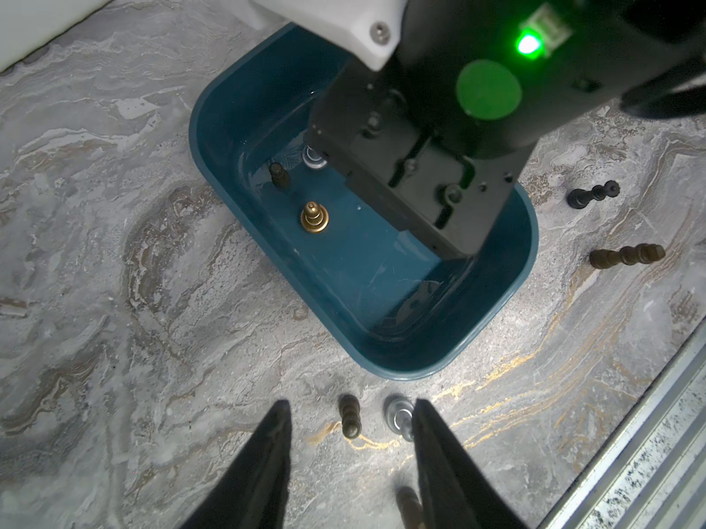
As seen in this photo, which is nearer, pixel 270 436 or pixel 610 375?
pixel 270 436

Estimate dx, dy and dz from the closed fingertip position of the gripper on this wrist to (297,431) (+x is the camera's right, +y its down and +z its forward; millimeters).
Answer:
(-45, 78, 145)

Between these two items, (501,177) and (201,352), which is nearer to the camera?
(501,177)

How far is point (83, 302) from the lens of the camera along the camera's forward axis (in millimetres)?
243

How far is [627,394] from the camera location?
10.24 inches

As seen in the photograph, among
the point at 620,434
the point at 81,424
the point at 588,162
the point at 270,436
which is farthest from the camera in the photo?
the point at 588,162

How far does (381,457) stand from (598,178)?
12.26 inches

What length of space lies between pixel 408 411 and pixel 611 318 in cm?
20.2

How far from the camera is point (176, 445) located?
0.24m

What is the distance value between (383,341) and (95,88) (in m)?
0.33

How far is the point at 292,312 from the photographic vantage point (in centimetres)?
25.2

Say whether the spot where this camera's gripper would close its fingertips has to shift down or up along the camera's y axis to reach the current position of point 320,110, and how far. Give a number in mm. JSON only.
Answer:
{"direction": "up", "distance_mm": 86}

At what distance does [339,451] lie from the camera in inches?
9.55

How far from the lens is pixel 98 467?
23.2cm

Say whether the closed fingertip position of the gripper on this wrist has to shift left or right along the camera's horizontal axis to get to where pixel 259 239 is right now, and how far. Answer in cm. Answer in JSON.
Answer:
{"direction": "left", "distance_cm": 6.1}

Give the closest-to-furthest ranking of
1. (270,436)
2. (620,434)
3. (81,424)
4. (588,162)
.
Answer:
(270,436) → (81,424) → (620,434) → (588,162)

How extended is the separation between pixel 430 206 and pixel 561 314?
0.807 feet

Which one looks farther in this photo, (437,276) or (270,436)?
(437,276)

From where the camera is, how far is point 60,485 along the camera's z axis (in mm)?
229

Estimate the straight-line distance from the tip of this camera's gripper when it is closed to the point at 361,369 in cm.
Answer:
15.7

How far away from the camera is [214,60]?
0.27 meters

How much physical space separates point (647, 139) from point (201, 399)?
0.47 metres

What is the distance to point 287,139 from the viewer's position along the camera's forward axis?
26.3 cm

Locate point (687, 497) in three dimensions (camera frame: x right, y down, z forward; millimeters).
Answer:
(273, 177, 248)

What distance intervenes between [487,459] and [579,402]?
0.303 ft

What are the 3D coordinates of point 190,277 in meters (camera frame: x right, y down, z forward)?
(-0.136, 0.009, 0.250)

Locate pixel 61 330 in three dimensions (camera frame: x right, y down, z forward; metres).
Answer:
(-0.233, 0.049, 0.240)
